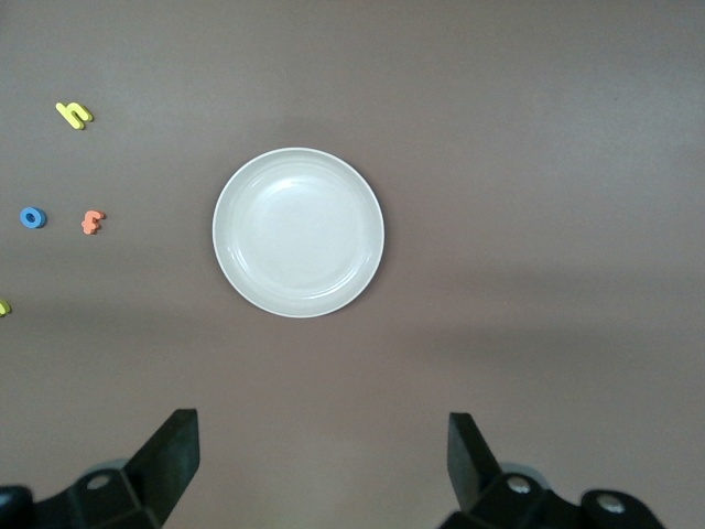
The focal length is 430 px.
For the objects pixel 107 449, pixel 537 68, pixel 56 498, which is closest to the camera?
pixel 56 498

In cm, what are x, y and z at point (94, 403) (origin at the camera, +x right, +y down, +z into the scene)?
(-35.2, 18.6, 57.0)

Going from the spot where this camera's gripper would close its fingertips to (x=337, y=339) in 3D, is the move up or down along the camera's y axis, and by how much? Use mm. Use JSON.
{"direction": "down", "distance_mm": 34}

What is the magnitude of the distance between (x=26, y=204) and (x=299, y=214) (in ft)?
1.10

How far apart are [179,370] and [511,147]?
501 millimetres

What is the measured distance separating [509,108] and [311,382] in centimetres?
41.3

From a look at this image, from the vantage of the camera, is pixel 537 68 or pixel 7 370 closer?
pixel 537 68

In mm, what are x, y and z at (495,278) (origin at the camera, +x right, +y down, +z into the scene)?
(172, 15, 524)

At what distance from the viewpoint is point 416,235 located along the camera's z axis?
515 mm

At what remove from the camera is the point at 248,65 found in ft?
1.57

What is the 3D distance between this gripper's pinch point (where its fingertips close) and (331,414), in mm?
427

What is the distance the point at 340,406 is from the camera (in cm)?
56.4

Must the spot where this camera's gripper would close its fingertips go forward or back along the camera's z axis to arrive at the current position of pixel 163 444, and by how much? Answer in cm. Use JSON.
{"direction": "back", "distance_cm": 4.0}

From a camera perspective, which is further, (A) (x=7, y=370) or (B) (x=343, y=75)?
(A) (x=7, y=370)

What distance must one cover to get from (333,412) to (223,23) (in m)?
0.49

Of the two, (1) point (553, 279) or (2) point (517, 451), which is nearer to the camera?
(1) point (553, 279)

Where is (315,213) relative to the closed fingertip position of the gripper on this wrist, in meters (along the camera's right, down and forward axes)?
(-0.036, -0.123, 0.344)

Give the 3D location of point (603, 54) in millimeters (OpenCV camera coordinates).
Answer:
(275, -235, 469)

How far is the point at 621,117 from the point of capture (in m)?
0.48

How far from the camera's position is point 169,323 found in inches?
21.42

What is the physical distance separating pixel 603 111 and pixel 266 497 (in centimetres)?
65.7

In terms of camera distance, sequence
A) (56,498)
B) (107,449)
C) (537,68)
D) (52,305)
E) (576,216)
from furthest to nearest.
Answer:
(107,449) → (52,305) → (576,216) → (537,68) → (56,498)

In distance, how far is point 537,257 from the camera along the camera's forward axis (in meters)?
0.52

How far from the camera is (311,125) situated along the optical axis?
1.610 feet

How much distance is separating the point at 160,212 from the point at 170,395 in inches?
9.56

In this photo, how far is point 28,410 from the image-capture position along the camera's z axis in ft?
1.88

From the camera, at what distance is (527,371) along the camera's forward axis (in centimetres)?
54.9
